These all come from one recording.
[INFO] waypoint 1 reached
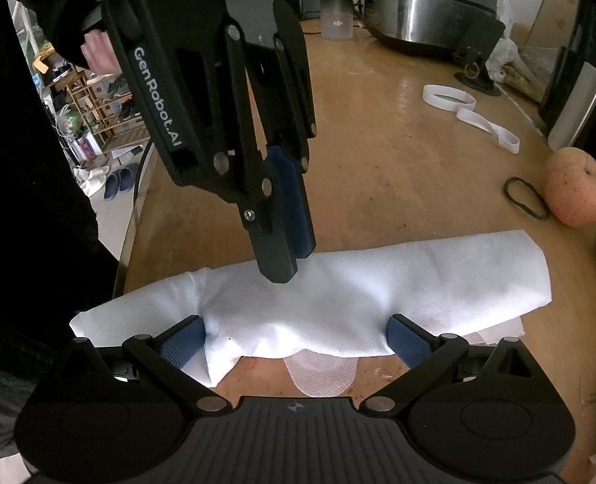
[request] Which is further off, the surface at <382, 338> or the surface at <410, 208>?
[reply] Probably the surface at <410, 208>.
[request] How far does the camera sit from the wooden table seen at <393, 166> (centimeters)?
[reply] Estimated at 20.1 centimeters.
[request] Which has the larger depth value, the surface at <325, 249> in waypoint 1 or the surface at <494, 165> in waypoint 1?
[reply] I'd go with the surface at <494, 165> in waypoint 1.
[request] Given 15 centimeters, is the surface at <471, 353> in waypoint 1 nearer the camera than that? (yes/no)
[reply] yes
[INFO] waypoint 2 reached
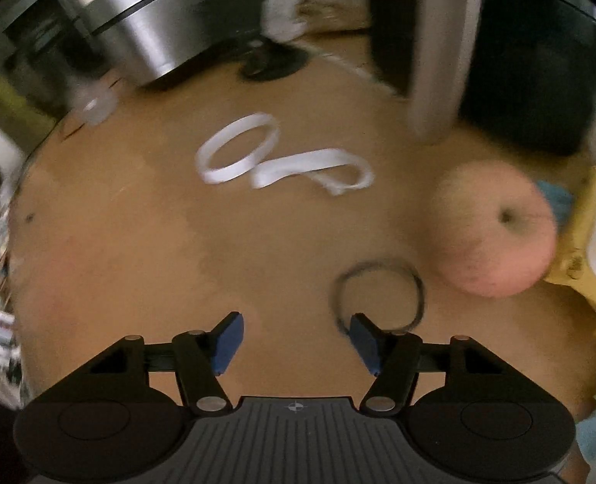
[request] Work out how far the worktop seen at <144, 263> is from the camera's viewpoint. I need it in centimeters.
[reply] Approximately 23.5 centimeters.
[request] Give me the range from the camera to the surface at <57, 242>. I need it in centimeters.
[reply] 29.0 centimeters from the camera.
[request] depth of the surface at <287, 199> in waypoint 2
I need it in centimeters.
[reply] About 23.0 centimeters.
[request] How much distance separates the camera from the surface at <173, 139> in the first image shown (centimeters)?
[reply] About 7.4 centimeters from the camera.
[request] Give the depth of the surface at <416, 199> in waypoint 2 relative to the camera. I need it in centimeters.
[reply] Its depth is about 20.8 centimeters.
